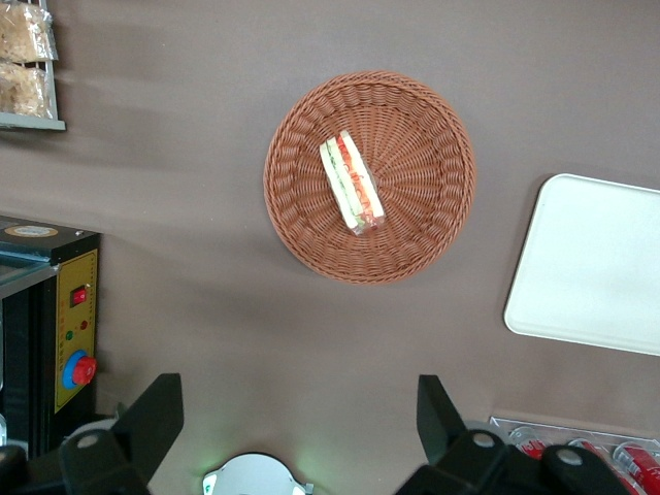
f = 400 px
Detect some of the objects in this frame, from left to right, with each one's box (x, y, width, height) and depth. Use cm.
- plastic-wrapped bread: [0, 63, 53, 56]; 53.3 cm
- gray metal rack: [0, 0, 66, 131]; 52.0 cm
- black toaster oven: [0, 216, 100, 242]; 51.1 cm
- brown wicker basket: [264, 71, 211, 213]; 58.3 cm
- plastic-wrapped bread: [320, 131, 65, 104]; 51.6 cm
- white rectangular tray: [504, 174, 156, 181]; 64.3 cm

